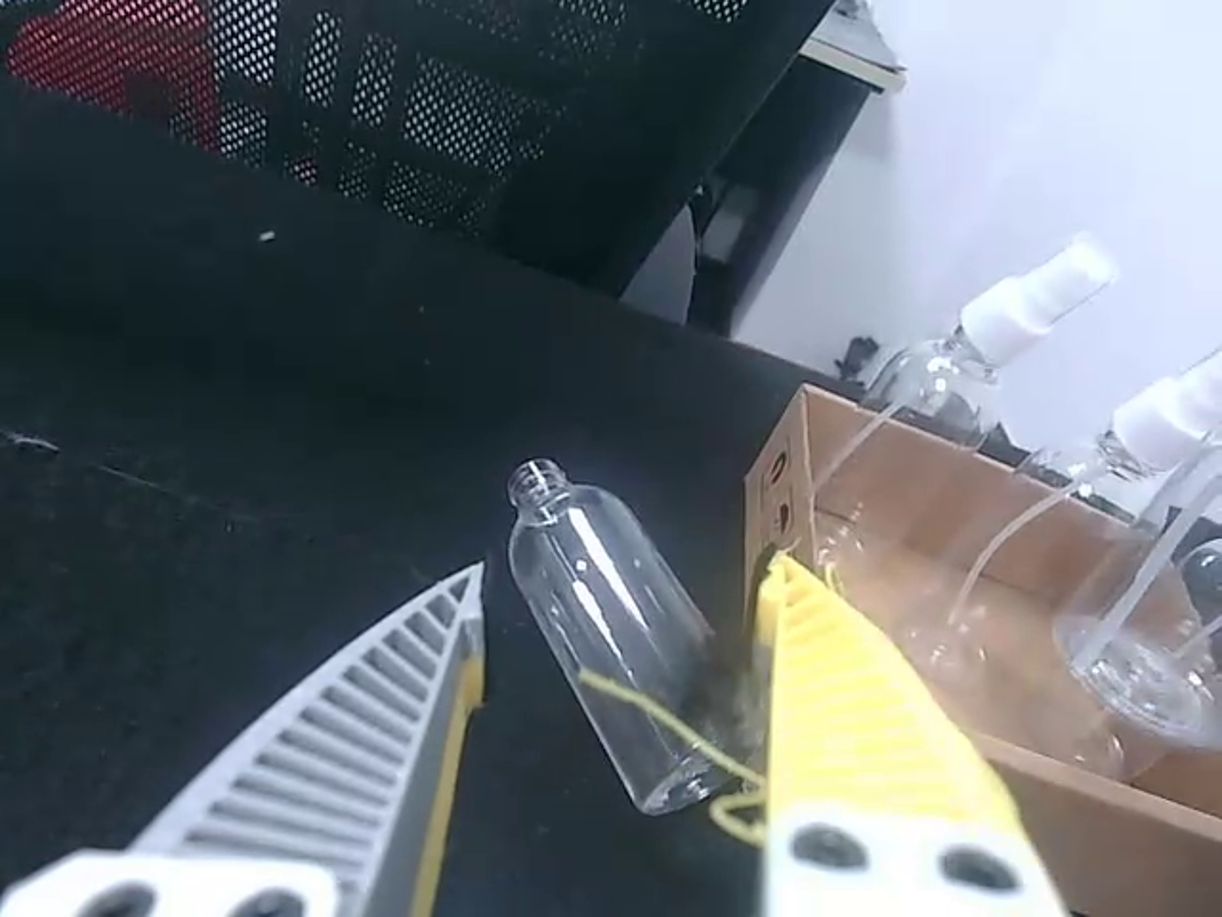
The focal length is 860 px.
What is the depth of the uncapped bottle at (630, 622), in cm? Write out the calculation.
True span ≈ 4.1 cm
Edge pixels: (558, 661), (687, 593)
Span in pixels = √((687 - 558)² + (661 - 593)²) = 146 px
Depth = focal length · true span / span in pixels = 860 · 4.1 / 146 = 24.2 cm
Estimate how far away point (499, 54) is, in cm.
41.1
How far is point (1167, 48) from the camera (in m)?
1.217
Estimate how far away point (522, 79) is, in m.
0.418
